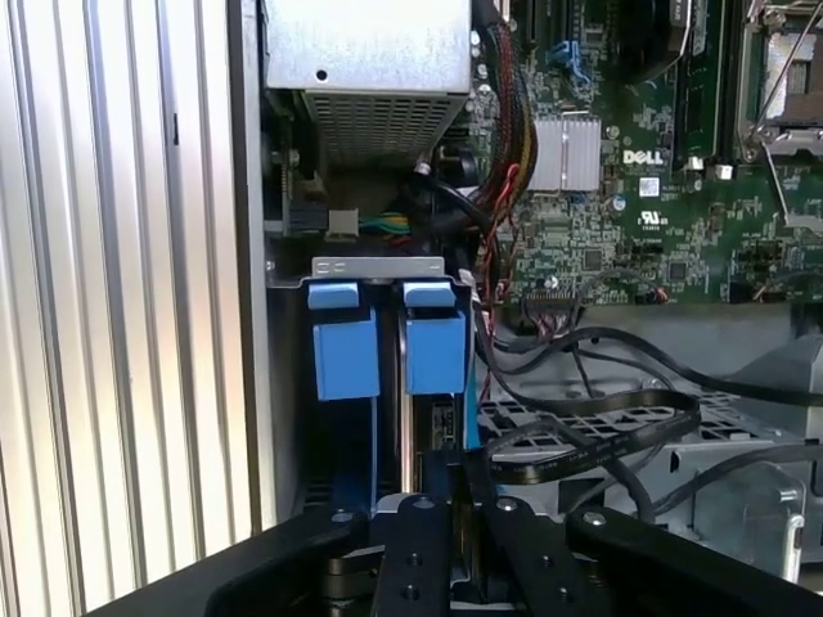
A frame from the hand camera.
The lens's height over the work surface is 12.5 inches.
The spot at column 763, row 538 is 5.4 inches above the work surface.
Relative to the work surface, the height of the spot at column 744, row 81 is 0.8 inches.
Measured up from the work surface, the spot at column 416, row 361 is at 5.8 inches.
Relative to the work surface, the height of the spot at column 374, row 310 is 5.6 inches.
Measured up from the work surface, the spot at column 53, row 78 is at 0.0 inches.
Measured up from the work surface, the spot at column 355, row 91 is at 6.1 inches.
